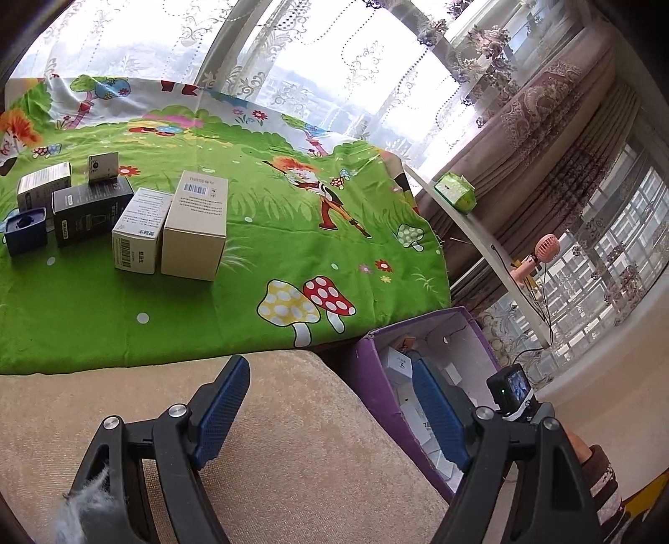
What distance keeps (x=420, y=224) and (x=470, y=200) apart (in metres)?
0.347

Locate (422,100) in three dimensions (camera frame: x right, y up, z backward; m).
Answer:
(0.315, 0.645, -0.664)

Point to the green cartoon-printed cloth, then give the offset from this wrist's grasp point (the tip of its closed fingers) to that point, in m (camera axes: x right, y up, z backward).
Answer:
(293, 234), offset (-0.046, 0.105, -0.194)

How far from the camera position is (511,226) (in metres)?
1.246

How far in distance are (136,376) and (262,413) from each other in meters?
0.084

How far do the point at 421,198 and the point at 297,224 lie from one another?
86.5cm

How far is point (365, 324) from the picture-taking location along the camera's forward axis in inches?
11.28

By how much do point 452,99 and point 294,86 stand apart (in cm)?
51.1

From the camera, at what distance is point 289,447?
10.9 centimetres

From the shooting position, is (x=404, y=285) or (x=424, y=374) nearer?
(x=424, y=374)

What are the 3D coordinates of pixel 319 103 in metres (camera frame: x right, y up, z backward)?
(-0.030, 0.542, -0.609)

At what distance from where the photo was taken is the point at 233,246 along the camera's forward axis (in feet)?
0.837

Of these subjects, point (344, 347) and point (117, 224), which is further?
point (344, 347)

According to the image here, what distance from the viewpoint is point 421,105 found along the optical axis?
0.683 meters

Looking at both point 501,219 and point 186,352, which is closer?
point 186,352

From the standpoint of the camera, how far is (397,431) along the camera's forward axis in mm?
219

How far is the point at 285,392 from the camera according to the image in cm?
14.7

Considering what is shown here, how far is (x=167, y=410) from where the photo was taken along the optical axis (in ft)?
0.224
